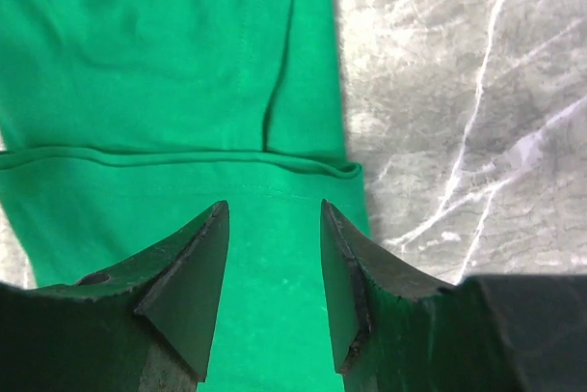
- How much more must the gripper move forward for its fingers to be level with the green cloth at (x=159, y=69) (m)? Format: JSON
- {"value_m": 0.093}
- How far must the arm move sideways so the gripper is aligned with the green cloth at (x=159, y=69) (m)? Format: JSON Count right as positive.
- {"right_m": -0.066}
